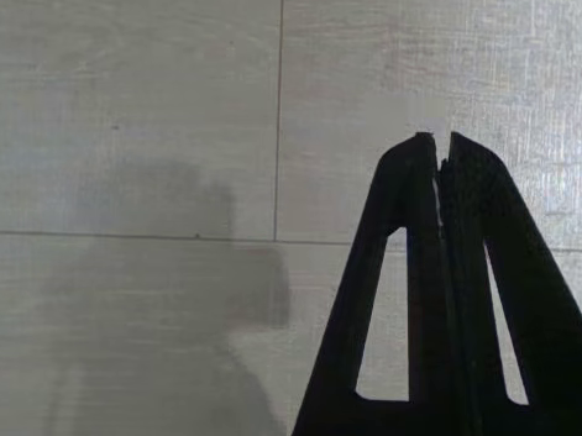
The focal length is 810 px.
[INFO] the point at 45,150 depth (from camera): 60 centimetres.
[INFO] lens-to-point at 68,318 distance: 60 centimetres.
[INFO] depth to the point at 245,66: 58 centimetres.
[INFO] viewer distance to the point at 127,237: 60 centimetres.
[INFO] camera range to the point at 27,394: 61 centimetres.
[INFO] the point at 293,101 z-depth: 58 centimetres.
